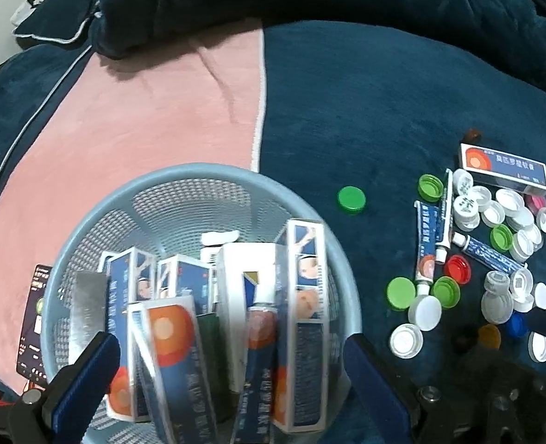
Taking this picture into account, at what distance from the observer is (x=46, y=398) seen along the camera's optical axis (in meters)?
0.050

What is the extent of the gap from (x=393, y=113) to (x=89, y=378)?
0.401 m

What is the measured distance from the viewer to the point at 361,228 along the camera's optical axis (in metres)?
0.272

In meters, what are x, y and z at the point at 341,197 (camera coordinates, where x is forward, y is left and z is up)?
(0.277, -0.068, 0.025)

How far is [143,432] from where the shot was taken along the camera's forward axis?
0.173 m

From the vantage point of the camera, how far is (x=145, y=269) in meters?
0.191

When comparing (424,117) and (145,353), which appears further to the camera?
(424,117)

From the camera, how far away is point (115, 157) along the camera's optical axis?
0.352 meters

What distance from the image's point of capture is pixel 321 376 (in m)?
0.140

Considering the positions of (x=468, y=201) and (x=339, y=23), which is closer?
(x=468, y=201)

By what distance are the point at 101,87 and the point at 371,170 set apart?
519mm

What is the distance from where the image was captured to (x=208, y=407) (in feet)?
0.476

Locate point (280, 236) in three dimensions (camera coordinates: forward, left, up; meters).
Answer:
(0.187, -0.005, -0.009)

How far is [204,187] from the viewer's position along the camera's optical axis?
0.233 meters

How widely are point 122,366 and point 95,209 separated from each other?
13.9cm

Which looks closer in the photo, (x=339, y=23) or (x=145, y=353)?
(x=145, y=353)

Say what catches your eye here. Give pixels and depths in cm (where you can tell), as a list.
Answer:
- dark phone [34,323]: 24.2 cm
- pink towel [143,123]: 37.7 cm
- light blue mesh basket [124,206]

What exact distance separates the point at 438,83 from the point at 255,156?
325mm
